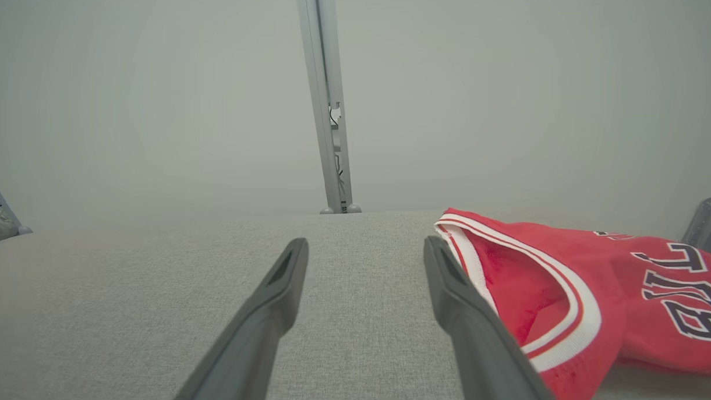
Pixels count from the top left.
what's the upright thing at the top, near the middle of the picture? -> it's a grey metal post.
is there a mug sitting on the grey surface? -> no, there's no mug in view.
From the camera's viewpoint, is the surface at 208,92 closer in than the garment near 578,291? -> No.
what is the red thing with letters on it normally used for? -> wearing on the upper body
